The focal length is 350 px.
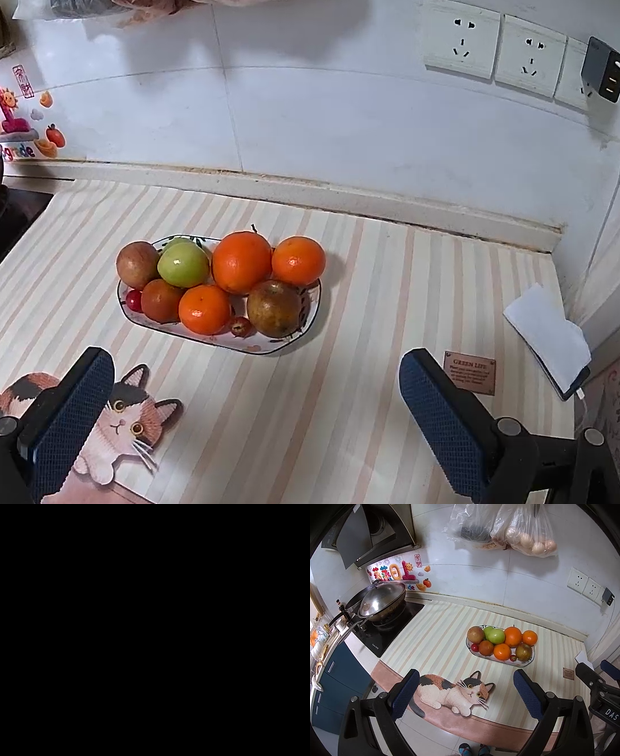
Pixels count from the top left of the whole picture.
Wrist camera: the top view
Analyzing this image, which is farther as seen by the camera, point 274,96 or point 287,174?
point 287,174

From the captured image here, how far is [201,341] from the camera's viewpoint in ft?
1.249

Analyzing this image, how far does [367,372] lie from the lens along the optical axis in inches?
15.25

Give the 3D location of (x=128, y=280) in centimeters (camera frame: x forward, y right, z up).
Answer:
(40.6, -23.0, -3.6)

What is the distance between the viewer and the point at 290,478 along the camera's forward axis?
0.307 meters

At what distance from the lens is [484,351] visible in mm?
397

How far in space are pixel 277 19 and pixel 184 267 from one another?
322mm

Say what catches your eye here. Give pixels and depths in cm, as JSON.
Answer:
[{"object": "green apple", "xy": [182, 263], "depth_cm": 38.7}, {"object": "striped mat", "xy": [372, 377], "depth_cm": 38.3}, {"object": "brownish apple", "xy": [139, 264], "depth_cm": 40.4}, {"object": "brown-green fruit", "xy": [273, 309], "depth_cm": 37.5}, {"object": "smaller orange", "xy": [298, 261], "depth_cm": 40.4}, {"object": "oval plate", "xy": [309, 313], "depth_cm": 41.3}]

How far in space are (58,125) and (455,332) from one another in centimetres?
80.1

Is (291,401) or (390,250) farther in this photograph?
(390,250)

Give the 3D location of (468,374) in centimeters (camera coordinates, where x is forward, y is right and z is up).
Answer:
(37.9, 19.6, -14.5)

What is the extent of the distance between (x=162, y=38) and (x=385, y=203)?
1.340 feet

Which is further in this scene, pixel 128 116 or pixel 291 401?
pixel 128 116

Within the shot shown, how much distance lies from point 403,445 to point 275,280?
0.238 meters

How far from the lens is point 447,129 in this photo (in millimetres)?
422

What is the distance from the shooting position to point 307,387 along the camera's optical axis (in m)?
0.376

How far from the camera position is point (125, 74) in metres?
0.449

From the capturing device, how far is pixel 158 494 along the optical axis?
0.282 m
